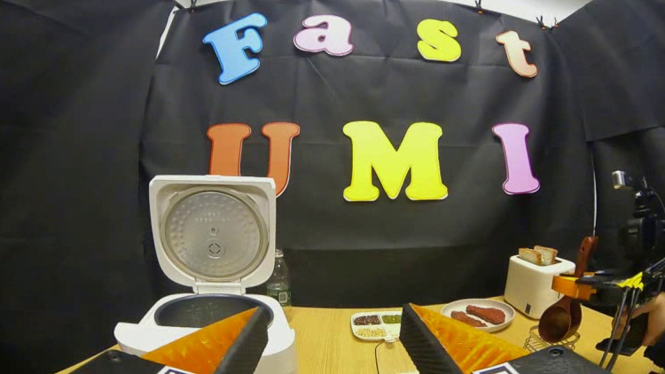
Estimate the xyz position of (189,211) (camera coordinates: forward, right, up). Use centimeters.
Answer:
(46.3, -25.8, -5.0)

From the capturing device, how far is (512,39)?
33.73 inches

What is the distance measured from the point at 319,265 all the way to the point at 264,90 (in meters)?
0.691

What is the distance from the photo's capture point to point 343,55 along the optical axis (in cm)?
92.9

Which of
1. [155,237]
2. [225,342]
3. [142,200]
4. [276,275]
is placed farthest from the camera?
[142,200]

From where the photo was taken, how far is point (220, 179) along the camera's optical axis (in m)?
0.457

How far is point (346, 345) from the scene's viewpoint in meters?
0.520

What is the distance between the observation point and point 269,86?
921mm

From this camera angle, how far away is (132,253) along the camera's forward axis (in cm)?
75.7

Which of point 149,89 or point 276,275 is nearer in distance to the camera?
point 276,275

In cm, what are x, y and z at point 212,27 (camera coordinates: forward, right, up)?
(93.7, -51.3, 76.2)

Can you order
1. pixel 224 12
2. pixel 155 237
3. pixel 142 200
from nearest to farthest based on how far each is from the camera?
pixel 155 237 < pixel 142 200 < pixel 224 12

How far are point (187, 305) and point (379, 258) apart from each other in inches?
23.39

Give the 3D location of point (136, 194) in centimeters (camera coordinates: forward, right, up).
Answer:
(81.0, -67.5, -3.0)

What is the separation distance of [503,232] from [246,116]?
38.72 inches

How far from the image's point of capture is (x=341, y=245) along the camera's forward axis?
2.829 feet

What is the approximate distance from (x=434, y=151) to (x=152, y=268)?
1076 millimetres

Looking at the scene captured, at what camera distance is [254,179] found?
0.481 m

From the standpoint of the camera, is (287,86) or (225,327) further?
(287,86)

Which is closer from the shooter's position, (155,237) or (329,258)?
(155,237)

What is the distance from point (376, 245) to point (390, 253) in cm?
5.4

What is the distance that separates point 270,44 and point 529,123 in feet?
3.322

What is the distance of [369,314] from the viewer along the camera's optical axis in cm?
66.7
